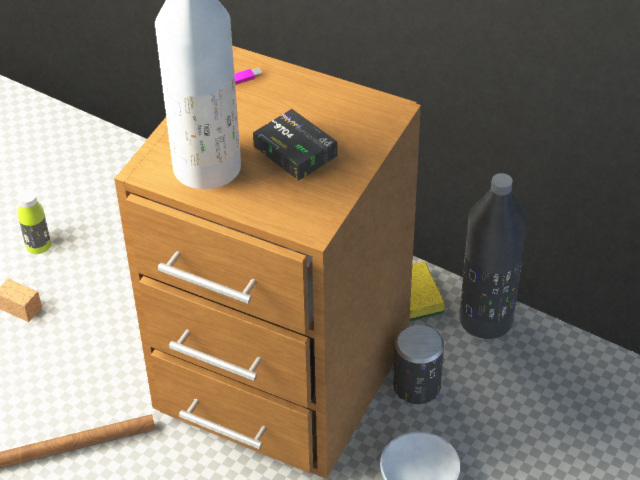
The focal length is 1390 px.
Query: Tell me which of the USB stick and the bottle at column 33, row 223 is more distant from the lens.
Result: The bottle
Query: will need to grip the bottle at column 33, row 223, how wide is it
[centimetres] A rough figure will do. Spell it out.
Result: Four centimetres
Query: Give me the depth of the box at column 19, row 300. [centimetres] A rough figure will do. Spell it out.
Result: Two hundred twenty-five centimetres
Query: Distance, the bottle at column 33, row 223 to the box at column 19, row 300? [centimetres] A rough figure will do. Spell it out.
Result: Fifteen centimetres
